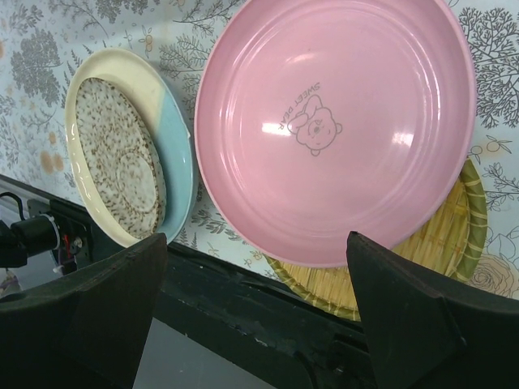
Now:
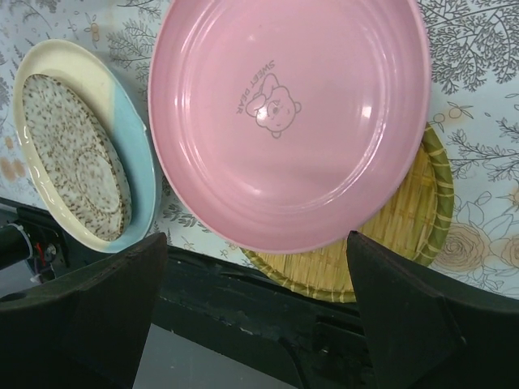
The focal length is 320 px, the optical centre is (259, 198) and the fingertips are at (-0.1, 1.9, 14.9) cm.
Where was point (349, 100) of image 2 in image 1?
[391, 127]
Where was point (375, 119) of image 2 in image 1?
[416, 146]
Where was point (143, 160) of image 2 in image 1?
[182, 165]
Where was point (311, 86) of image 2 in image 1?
[354, 110]
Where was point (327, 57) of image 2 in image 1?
[372, 84]
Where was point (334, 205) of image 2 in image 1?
[365, 225]
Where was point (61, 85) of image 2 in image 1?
[114, 89]
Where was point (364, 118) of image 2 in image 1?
[404, 145]
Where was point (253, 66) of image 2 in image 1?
[299, 87]
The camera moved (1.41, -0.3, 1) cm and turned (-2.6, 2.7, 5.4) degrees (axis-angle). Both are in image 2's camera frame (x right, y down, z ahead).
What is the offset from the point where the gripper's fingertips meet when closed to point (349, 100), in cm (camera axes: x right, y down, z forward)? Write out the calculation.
Match in image 1: (391, 127)
Lens distortion: small
Corrected for the turn = (391, 127) rotated by (2.6, -2.7, -5.4) degrees = (367, 102)
Parallax in x = 367 − 349 = 18 px
Pixels from centre = 367 − 259 = 108 px
Depth = (focal length × move right − pixels from centre × move ahead) ÷ parallax = (320 × 1.41 − 108 × 1) ÷ 18 = (451.2 − 108) ÷ 18 = 343.2 ÷ 18 = 19.1 cm
Right of the camera = (x − centre x) × depth ÷ focal length = (349 − 259) × 19.1 ÷ 320 = 5.4 cm
Down from the camera = (y − centre y) × depth ÷ focal length = (100 − 198) × 19.1 ÷ 320 = -5.8 cm
From the fingertips = (right, down, depth) − fingertips = (5.4, -5.8, 19.1) − (-0.1, 1.9, 14.9) = (5.5, -7.7, 4.2) cm
Between the fingers? no
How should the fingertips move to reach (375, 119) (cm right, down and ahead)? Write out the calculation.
Match in image 1: (416, 146)
Lens distortion: small
Corrected for the turn = (416, 146) rotated by (2.6, -2.7, -5.4) degrees = (393, 119)
Parallax in x = 393 − 375 = 18 px
Pixels from centre = 393 − 259 = 134 px
Depth = (focal length × move right − pixels from centre × move ahead) ÷ parallax = (320 × 1.41 − 134 × 1) ÷ 18 = (451.2 − 134) ÷ 18 = 317.2 ÷ 18 = 17.6 cm
Right of the camera = (x − centre x) × depth ÷ focal length = (375 − 259) × 17.6 ÷ 320 = 6.4 cm
Down from the camera = (y − centre y) × depth ÷ focal length = (119 − 198) × 17.6 ÷ 320 = -4.3 cm
From the fingertips = (right, down, depth) − fingertips = (6.4, -4.3, 17.6) − (-0.1, 1.9, 14.9) = (6.5, -6.2, 2.7) cm
Between the fingers? no
